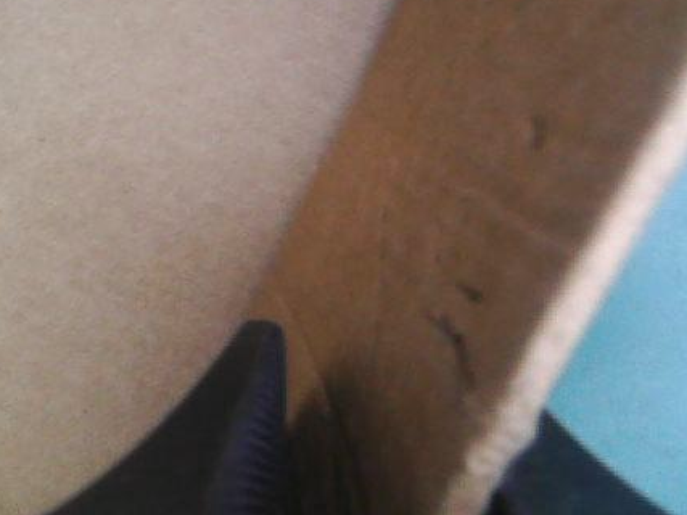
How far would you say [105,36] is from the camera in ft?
0.57

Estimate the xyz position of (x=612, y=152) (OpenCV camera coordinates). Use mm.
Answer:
(25, -10, 74)

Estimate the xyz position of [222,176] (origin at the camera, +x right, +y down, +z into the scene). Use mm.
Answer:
(-27, -18, 175)

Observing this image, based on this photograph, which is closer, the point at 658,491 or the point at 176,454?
the point at 176,454

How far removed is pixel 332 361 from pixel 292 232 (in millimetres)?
57

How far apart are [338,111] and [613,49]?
0.312 ft

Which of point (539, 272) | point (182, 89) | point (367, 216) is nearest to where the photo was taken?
point (539, 272)

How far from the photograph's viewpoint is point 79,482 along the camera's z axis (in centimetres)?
19.0

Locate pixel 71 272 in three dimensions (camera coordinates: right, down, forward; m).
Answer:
(-0.061, 0.003, 0.183)

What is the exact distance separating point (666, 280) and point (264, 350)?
10.4 cm

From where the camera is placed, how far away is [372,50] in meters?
0.17

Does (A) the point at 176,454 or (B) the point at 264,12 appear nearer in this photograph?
(A) the point at 176,454

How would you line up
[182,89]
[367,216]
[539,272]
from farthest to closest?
[182,89], [367,216], [539,272]

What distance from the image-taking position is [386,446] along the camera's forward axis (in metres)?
0.09

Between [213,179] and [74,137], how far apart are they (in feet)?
0.11

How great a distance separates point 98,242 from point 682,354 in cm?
13.1

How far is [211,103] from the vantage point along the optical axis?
0.568 feet

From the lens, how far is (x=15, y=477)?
0.628 feet

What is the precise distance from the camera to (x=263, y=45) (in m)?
0.17

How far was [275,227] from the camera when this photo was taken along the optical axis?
0.576 feet

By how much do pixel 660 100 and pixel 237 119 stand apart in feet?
0.38

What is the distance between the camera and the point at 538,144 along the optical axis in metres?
0.09

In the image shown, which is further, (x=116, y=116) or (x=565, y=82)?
(x=116, y=116)
